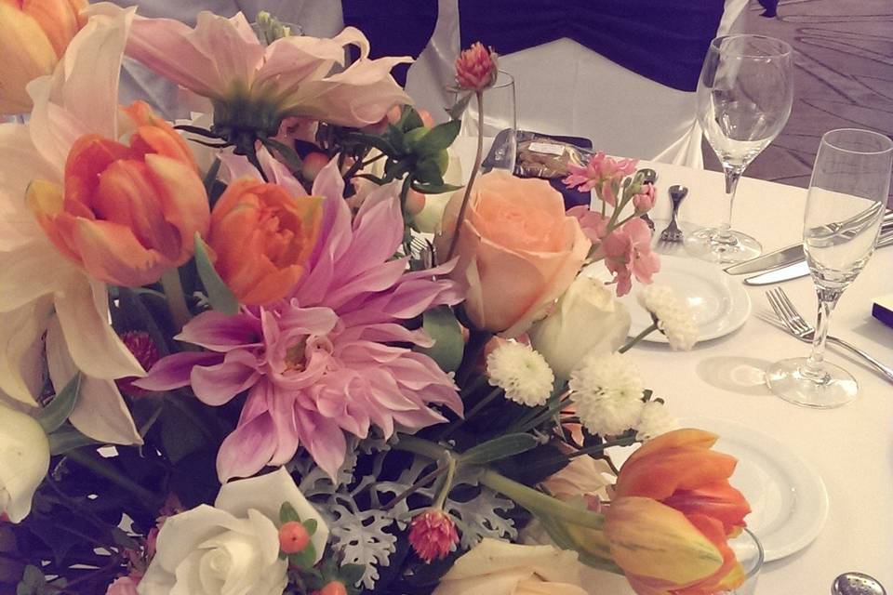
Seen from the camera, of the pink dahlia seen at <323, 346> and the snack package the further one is the snack package.
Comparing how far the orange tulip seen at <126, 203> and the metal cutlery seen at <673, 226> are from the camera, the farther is the metal cutlery.
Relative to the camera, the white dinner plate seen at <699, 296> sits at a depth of 107.6 centimeters.
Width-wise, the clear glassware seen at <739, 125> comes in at 6.8 centimeters.
